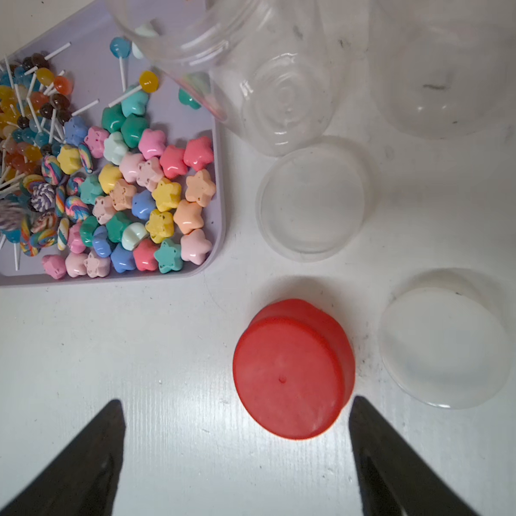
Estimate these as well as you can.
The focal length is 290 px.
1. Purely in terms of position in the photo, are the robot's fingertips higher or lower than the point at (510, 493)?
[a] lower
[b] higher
b
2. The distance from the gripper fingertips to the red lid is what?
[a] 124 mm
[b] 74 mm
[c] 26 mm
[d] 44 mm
b
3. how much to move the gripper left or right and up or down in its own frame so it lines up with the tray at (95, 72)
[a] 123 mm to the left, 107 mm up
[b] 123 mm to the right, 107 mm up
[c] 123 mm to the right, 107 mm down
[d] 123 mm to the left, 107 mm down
a
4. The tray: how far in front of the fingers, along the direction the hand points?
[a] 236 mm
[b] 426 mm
a
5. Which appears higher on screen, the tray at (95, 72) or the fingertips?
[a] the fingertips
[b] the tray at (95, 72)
b
